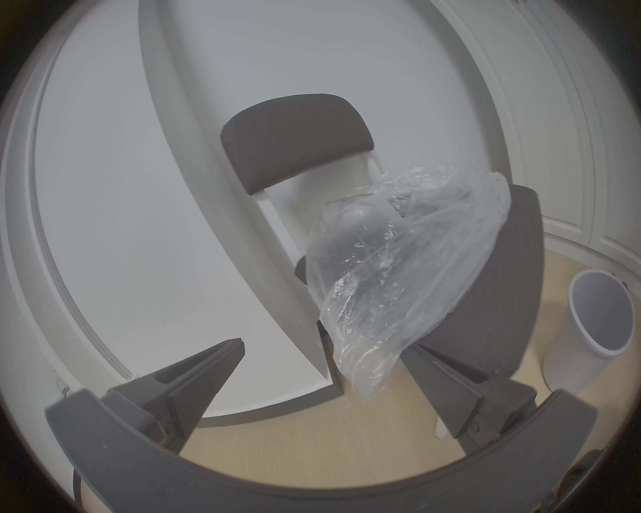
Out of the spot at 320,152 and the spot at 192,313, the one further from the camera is the spot at 320,152.
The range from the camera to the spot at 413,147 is 561 millimeters.
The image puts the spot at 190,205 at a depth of 238 millimeters.
